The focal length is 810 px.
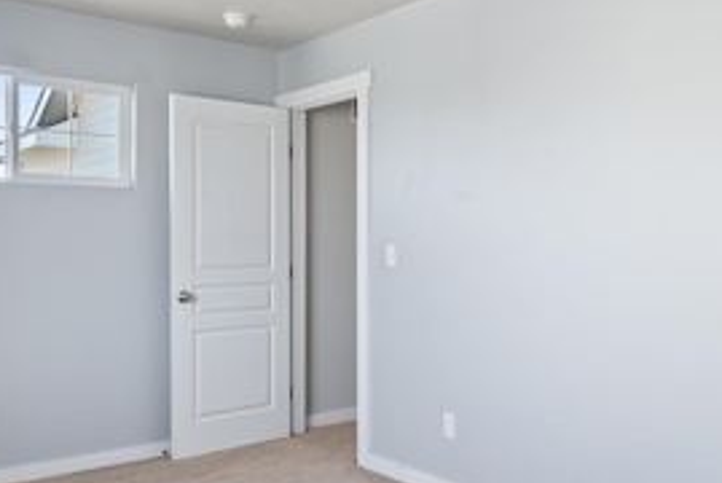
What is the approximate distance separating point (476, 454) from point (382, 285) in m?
1.08

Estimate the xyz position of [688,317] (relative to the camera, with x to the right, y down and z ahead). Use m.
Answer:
(1.21, 0.28, 2.89)

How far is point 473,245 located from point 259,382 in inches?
74.4

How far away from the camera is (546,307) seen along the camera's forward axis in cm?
346

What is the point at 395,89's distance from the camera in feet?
14.2

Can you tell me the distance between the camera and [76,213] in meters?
4.57

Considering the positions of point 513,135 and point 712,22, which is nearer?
point 712,22

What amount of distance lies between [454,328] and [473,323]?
0.46ft

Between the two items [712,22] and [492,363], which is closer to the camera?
[712,22]

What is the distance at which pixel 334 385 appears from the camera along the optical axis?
5.66m

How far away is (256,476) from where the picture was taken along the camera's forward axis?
14.4ft

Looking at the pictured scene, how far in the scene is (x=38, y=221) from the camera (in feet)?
14.6

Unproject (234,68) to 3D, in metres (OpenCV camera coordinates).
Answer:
(-0.77, -1.08, 5.17)

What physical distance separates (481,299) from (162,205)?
2.10 m

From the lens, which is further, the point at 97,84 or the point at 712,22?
the point at 97,84

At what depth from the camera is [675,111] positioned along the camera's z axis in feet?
9.66

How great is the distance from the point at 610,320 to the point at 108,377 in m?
2.88

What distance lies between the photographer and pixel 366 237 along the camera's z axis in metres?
4.53

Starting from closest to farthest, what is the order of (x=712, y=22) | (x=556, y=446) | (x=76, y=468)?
(x=712, y=22) → (x=556, y=446) → (x=76, y=468)

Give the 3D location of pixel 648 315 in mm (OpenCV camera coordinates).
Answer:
(1107, 284, 3028)

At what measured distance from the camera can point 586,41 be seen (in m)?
3.29

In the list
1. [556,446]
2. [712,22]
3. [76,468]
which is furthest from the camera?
[76,468]

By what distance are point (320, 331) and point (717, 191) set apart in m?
3.29
